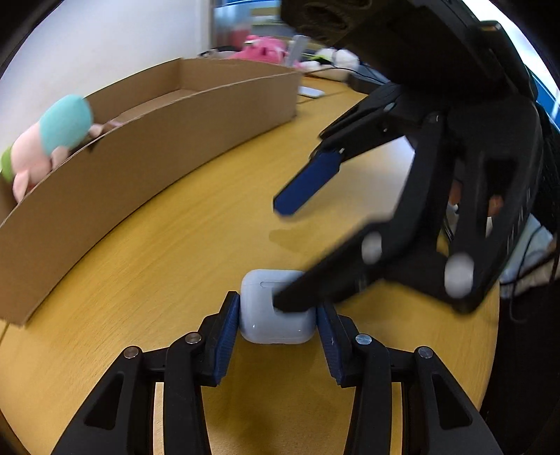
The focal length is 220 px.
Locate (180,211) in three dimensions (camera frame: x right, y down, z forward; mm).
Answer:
(-80, -24, 162)

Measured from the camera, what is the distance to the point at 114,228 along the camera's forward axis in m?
0.15

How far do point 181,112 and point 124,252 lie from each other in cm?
11.6

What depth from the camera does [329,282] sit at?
0.07 meters

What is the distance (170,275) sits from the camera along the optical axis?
13.0 centimetres

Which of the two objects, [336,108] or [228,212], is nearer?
[228,212]

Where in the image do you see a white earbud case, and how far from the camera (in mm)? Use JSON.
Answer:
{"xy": [271, 317], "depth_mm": 100}

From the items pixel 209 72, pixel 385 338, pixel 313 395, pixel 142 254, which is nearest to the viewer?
pixel 313 395

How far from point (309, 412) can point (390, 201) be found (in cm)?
19.3

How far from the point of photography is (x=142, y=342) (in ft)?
0.33

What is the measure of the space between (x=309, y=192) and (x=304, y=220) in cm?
3.0

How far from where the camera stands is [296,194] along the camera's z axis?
0.14 meters

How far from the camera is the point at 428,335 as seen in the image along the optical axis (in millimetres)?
115

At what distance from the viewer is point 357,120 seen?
0.370 ft

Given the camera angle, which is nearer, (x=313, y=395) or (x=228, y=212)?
(x=313, y=395)

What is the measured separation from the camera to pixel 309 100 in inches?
13.70

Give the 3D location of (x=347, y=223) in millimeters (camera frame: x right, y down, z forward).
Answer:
(56, -14, 168)

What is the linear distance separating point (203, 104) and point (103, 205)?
112 millimetres
